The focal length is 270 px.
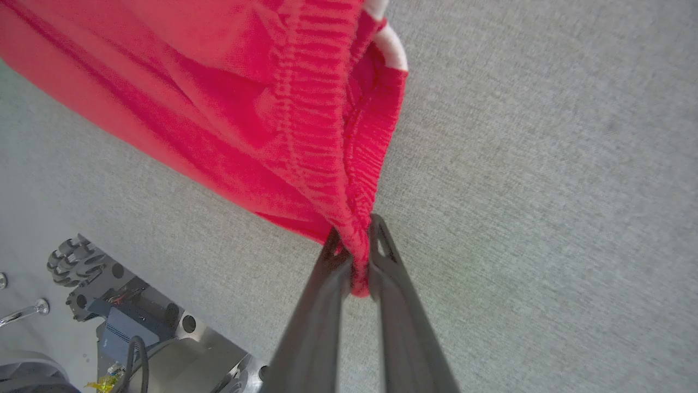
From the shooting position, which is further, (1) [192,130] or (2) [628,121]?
(1) [192,130]

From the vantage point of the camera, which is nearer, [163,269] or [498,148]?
[498,148]

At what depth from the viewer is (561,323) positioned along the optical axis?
0.385ft

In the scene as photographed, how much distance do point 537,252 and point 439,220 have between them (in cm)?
4.4

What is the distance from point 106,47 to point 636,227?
0.277 meters

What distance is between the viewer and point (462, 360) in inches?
5.05

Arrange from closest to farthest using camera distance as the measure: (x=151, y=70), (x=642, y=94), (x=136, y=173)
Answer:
(x=642, y=94)
(x=151, y=70)
(x=136, y=173)

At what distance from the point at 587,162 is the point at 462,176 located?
5.0 centimetres

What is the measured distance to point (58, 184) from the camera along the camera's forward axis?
0.184 meters

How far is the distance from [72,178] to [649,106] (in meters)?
0.322

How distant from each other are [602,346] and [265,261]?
164 mm

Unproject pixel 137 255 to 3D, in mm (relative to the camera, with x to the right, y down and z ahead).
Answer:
(-139, 40, 175)

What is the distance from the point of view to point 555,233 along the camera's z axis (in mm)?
115

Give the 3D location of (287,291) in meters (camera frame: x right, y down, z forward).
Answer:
(-0.033, 0.052, 0.146)

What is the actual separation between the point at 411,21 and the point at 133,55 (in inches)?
5.82

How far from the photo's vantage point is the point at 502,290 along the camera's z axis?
12.2 centimetres

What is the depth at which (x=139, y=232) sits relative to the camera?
0.171 meters

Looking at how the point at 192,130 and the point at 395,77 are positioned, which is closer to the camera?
the point at 395,77

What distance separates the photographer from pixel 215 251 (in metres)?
0.156

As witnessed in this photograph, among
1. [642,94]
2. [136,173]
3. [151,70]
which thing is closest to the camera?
[642,94]

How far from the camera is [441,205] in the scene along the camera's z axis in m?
0.124

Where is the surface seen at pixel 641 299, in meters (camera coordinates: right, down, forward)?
(0.125, 0.045, 0.110)

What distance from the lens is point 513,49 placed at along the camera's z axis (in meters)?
0.113
